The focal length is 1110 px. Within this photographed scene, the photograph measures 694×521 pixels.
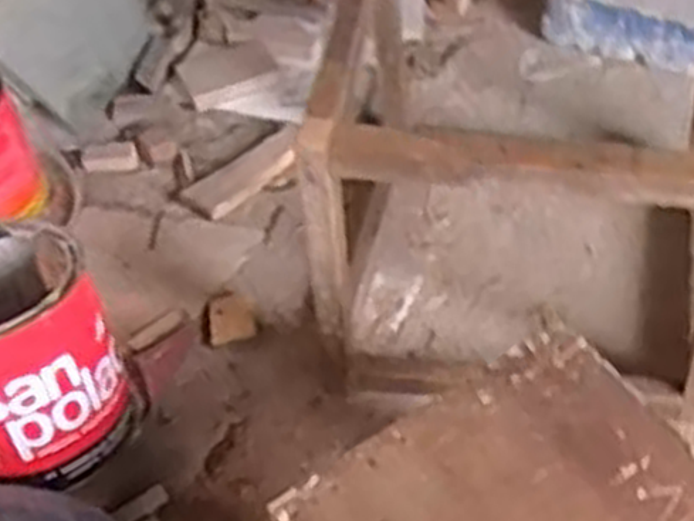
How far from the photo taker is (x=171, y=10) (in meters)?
1.278

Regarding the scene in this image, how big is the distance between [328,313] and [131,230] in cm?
29.1

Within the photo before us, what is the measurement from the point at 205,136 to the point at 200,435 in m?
0.366

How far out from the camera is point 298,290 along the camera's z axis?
1060 millimetres

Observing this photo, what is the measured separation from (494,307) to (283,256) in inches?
8.36

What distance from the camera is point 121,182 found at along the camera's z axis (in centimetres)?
115.0

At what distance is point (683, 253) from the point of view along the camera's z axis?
98.9 cm

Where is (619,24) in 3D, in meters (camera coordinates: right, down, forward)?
(0.296, -0.255, 1.199)

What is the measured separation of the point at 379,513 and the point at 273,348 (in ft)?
1.250

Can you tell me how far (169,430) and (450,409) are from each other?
1.230 feet

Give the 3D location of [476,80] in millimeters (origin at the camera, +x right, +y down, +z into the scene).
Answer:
(144, -196, 1229)

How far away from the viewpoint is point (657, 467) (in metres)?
0.622

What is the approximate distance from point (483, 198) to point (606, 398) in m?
0.444

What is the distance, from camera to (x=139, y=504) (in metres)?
0.895

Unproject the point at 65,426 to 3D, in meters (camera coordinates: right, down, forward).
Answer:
(-0.204, 0.125, 0.853)

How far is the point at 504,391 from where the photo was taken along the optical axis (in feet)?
2.204

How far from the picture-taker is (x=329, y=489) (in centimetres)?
63.9

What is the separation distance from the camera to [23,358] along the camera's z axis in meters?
0.803
